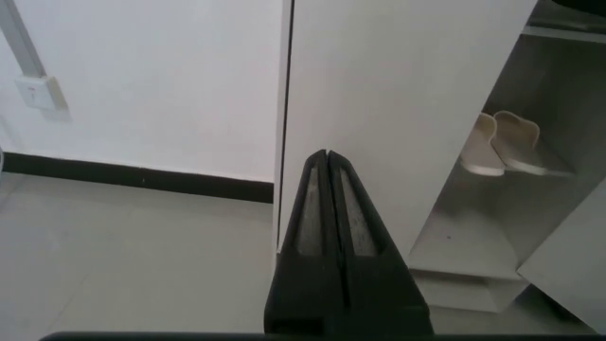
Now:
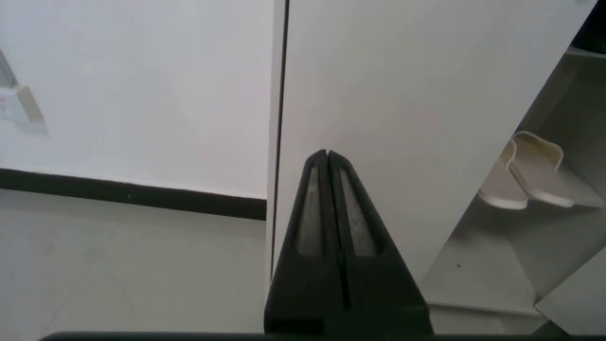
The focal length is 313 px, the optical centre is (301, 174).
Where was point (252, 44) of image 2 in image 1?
[260, 35]
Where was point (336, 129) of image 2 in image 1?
[337, 101]
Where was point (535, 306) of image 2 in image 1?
[517, 271]
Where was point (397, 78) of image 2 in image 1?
[387, 55]
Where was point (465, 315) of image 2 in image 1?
[455, 285]
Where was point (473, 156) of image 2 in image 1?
[453, 124]
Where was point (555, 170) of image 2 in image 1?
[532, 145]
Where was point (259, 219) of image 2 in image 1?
[267, 202]
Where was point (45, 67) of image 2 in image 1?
[72, 59]
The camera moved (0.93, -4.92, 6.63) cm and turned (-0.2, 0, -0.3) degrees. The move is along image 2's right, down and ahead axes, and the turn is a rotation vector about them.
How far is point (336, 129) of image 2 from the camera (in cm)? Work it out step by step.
Match in image 1: (337, 101)
Lens distortion: small
Corrected for the turn = (337, 101) rotated by (0.2, 0, 0.3) degrees = (337, 100)
Disparity in y = 100 - 129 = -29 px
Pixels from centre = 100 - 174 = -74 px
Depth = (focal length * move down - pixels from centre * move ahead) / disparity = (313 * (-4.92) - (-74) * 6.63) / (-29) = (-1539.96 - (-490.62)) / (-29) = -1049.34 / (-29) = 36.2 cm
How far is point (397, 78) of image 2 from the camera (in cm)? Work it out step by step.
Match in image 1: (387, 55)
Lens distortion: small
Corrected for the turn = (387, 55) rotated by (0.2, 0, 0.3) degrees = (388, 54)
Disparity in y = 54 - 78 = -24 px
Pixels from centre = 54 - 174 = -120 px
Depth = (focal length * move down - pixels from centre * move ahead) / disparity = (313 * (-4.92) - (-120) * 6.63) / (-24) = (-1539.96 - (-795.6)) / (-24) = -744.36 / (-24) = 31.0 cm
